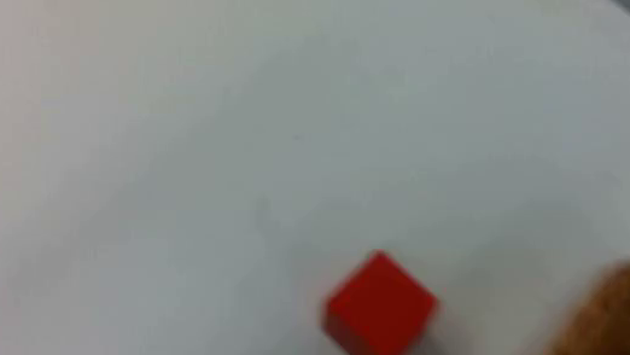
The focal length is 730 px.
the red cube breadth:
0.060 m
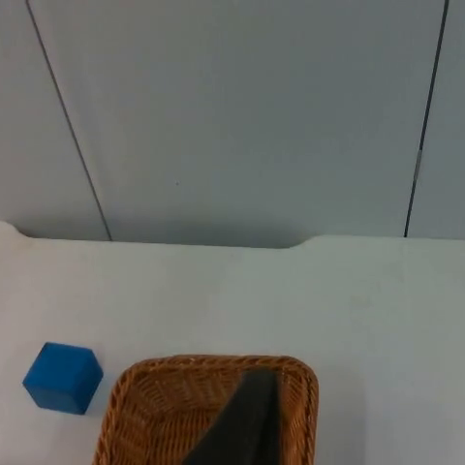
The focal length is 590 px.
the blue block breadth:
0.065 m
